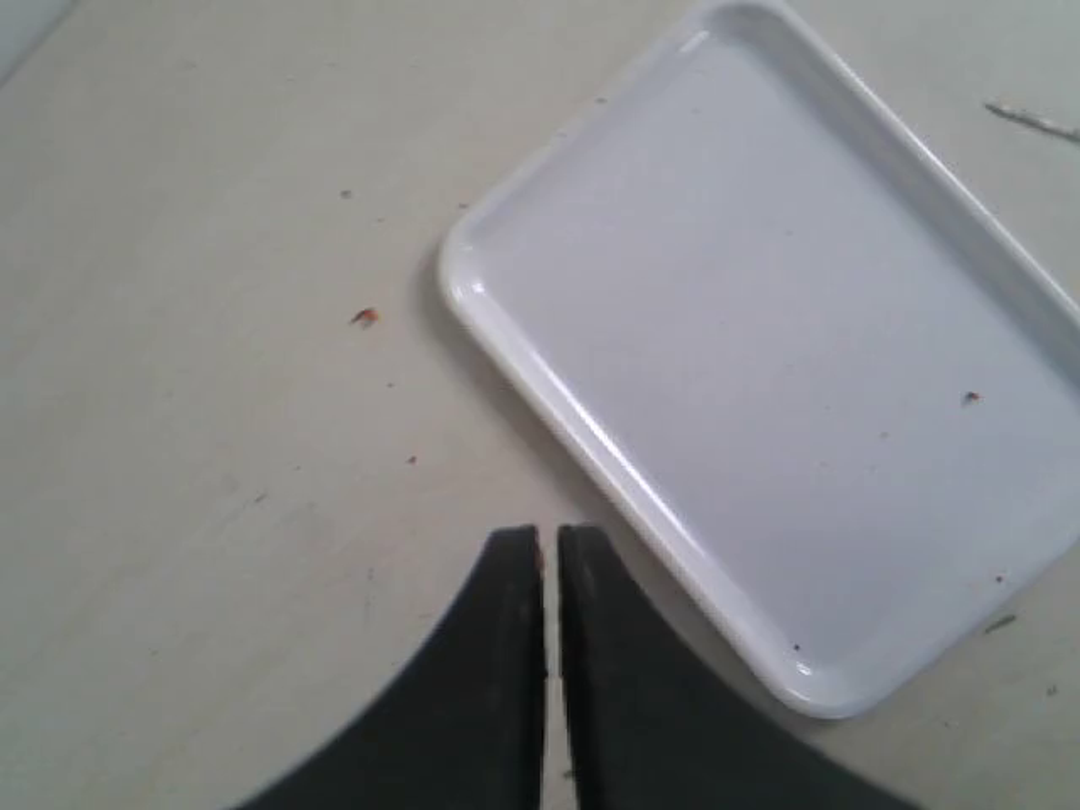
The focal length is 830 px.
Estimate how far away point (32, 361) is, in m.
0.39
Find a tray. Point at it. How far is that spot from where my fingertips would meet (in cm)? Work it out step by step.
Where the fingertips would meet: at (547, 588), depth ≈ 12.0 cm
Tray: at (793, 346), depth ≈ 35.6 cm
Forward = object depth − fingertip depth = 35.6 − 12.0 = 23.6 cm
Right of the fingertips ≈ 10.9 cm
Down from the fingertips ≈ -4.1 cm
Total distance = √(forward² + right² + down²) = √(23.6² + 10.9² + (-4.1)²) = 26.3 cm
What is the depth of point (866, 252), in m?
0.36
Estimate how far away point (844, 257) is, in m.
0.36
